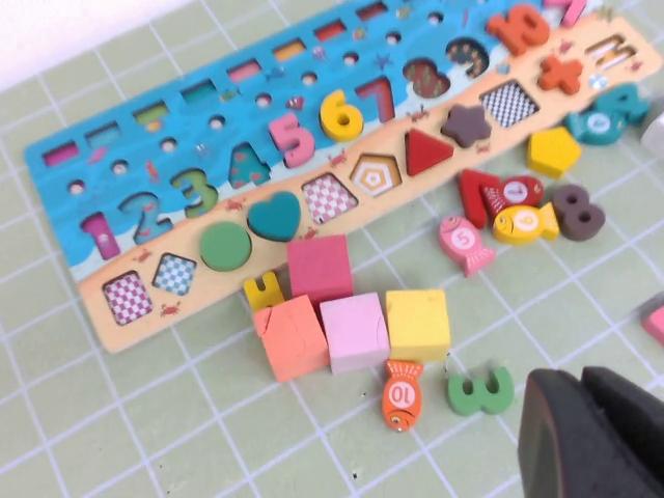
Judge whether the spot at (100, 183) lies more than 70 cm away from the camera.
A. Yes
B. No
B.
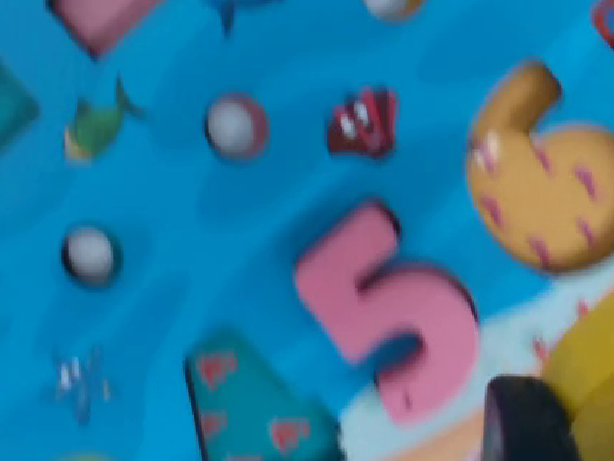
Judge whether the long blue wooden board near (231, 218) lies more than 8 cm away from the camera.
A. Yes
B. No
A.
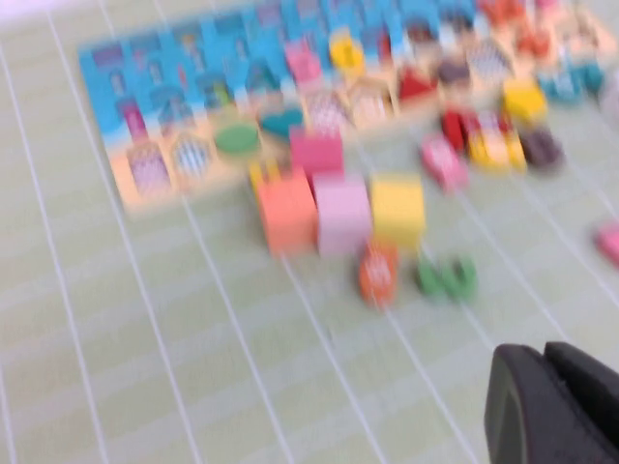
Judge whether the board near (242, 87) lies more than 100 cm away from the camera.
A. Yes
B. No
B.
